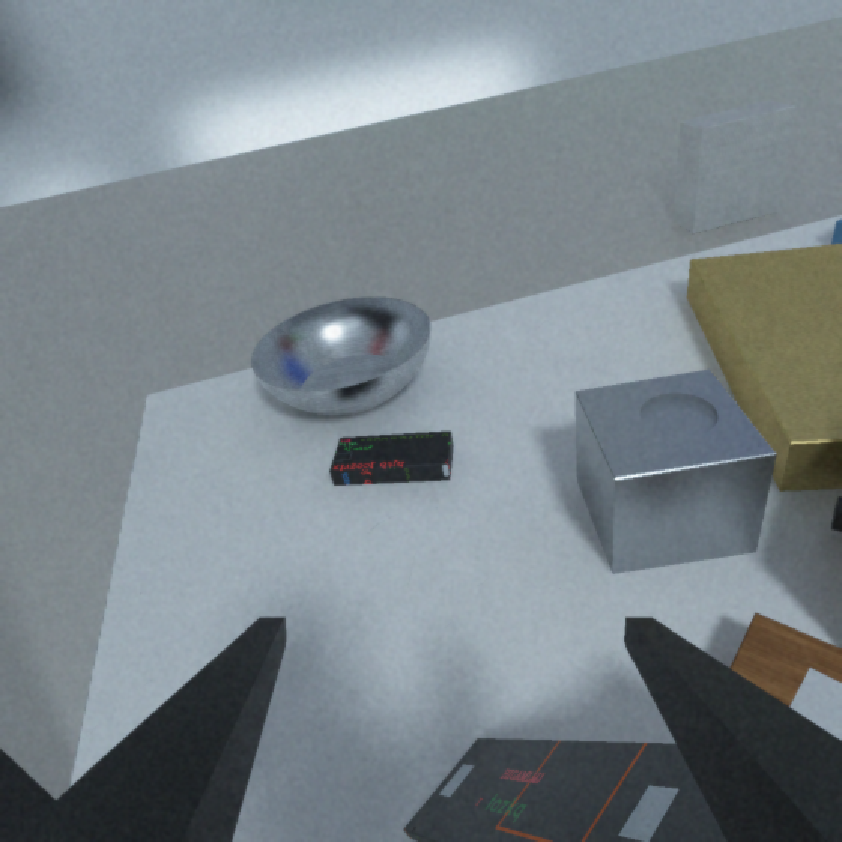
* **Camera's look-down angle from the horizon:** 36°
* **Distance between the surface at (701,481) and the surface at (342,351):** 299 millimeters
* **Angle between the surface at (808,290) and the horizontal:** 0°
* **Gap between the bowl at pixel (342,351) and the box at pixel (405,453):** 20 millimeters
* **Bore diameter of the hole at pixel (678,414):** 33 millimeters
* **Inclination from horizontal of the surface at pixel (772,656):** 0°
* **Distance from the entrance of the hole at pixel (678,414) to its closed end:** 3 millimeters
